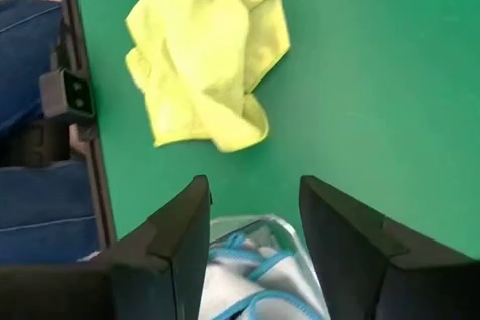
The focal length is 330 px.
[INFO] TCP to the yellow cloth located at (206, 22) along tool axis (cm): 21
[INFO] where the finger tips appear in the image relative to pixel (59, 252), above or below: above
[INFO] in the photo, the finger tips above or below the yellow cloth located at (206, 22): below
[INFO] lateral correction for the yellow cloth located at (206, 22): left
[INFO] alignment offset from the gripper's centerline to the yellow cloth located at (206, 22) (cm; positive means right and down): (-3, -5)
